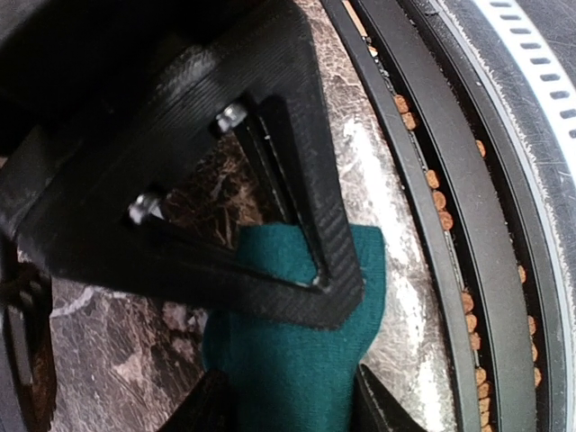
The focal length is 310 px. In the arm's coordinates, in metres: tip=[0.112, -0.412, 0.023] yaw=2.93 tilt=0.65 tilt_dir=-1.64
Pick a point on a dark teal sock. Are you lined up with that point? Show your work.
Dark teal sock: at (291, 373)
Going straight down, the gripper lands at: (287, 378)
Error right in the image ≈ 0.002 m
Error up in the image ≈ 0.006 m
Image right, in the arm's axes = (cos(yaw), sin(yaw)) = (cos(2.93), sin(2.93)) = (-0.978, 0.210)
Image up, in the arm's axes = (-sin(yaw), cos(yaw)) = (-0.210, -0.978)
Move = error right · image right + error up · image up = 0.002 · (-0.978, 0.210) + 0.006 · (-0.210, -0.978) = (-0.003, -0.005) m
New position = tip + move = (0.112, -0.412) + (-0.003, -0.005) = (0.109, -0.417) m
Distance to move = √((-0.003)² + (-0.005)²) = 0.006 m
Lined up (within 0.02 m)? 0.006 < 0.02, so yes
